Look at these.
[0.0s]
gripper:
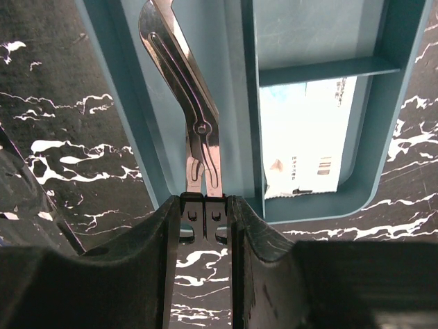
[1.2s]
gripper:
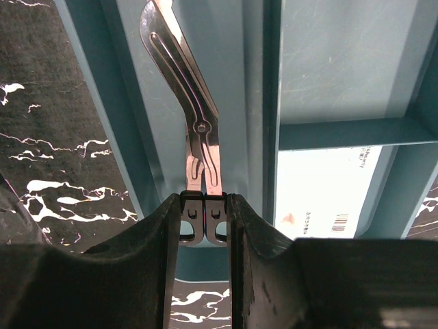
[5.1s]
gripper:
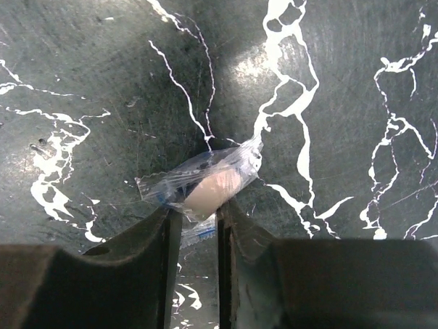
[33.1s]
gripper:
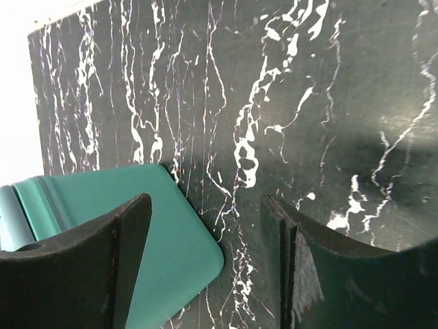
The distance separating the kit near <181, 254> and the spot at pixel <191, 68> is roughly eighteen centimetres.
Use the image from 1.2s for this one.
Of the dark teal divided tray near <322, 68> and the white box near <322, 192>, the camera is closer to the dark teal divided tray.
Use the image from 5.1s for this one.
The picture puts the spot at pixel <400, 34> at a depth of eleven centimetres.
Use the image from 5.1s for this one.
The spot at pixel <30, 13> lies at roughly ten centimetres from the camera.
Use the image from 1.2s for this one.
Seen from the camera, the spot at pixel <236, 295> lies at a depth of eight centimetres.
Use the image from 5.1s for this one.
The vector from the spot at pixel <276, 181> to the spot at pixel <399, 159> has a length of seven centimetres.
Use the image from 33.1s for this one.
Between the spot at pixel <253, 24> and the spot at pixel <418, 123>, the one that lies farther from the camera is the spot at pixel <253, 24>.
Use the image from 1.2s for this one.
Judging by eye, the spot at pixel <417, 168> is fourteen centimetres from the camera.
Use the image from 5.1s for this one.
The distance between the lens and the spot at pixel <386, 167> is fifteen centimetres.
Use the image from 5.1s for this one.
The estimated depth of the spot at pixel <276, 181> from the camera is fifteen centimetres.
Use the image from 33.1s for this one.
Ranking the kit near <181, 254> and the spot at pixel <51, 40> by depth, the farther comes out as the spot at pixel <51, 40>.
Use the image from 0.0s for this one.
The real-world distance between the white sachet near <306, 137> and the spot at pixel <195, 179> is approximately nine centimetres.
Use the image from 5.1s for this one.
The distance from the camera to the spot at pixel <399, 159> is fifteen centimetres.
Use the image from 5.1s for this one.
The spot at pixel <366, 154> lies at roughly fifteen centimetres from the camera.
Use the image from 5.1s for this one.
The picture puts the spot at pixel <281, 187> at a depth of sixteen centimetres.
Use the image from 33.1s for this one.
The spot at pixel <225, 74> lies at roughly twenty-four centimetres from the camera.
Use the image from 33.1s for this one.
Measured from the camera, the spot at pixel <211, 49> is twenty-four centimetres away.
